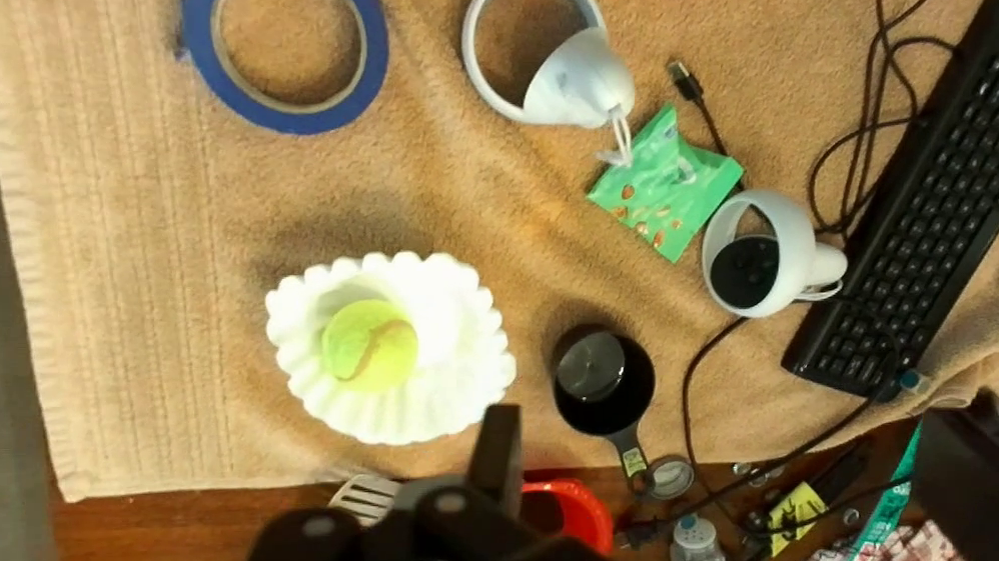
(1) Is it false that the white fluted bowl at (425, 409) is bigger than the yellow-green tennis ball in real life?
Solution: No.
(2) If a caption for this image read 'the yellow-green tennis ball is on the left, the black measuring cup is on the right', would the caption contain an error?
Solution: No.
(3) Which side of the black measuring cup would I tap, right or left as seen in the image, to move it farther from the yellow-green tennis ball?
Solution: Left.
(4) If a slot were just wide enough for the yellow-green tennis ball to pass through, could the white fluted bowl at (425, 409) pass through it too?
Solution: No.
